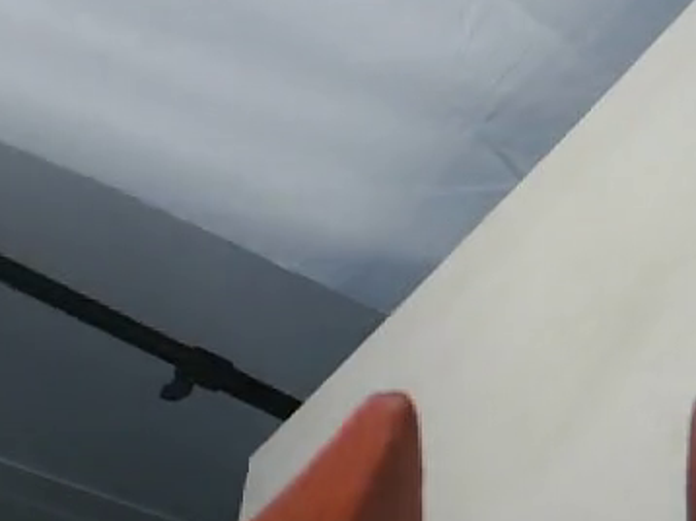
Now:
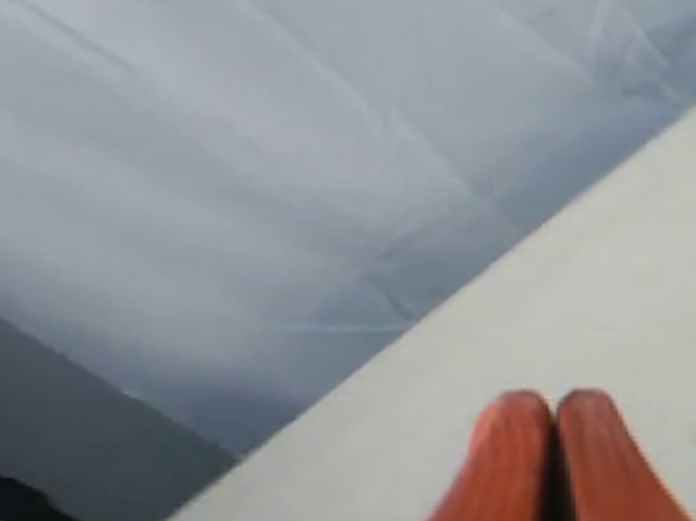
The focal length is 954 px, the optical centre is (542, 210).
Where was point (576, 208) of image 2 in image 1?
[658, 40]
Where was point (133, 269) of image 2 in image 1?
[263, 154]
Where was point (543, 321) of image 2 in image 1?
[634, 151]
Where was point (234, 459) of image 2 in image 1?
[382, 317]
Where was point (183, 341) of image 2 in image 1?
[319, 215]
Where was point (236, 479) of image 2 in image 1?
[383, 329]
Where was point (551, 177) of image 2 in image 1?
[633, 15]
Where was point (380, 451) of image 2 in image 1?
[501, 288]
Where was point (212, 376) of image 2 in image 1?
[351, 244]
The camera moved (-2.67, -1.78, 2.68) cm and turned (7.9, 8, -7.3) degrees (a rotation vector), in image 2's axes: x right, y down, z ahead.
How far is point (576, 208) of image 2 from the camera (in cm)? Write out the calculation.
Same point in image 1: (658, 40)
Lens distortion: small
With the camera's turn undone = (658, 40) rotated by (-7.9, -8, 7.3) degrees = (536, 181)
Disparity in x = 536 - 576 = -40 px
Pixels from centre = 536 - 542 = -6 px
Depth = (focal length * move right - pixels from centre * move ahead) / disparity = (954 * (-2.67) - (-6) * 2.68) / (-40) = (-2547.18 - (-16.08)) / (-40) = -2531.1 / (-40) = 63.3 cm
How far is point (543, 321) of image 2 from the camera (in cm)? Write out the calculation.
Same point in image 1: (634, 151)
Lens distortion: small
With the camera's turn undone = (634, 151) rotated by (-7.9, -8, 7.3) degrees = (499, 286)
Disparity in x = 499 - 543 = -44 px
Pixels from centre = 499 - 542 = -43 px
Depth = (focal length * move right - pixels from centre * move ahead) / disparity = (954 * (-2.67) - (-43) * 2.68) / (-44) = (-2547.18 - (-115.24)) / (-44) = -2431.94 / (-44) = 55.3 cm
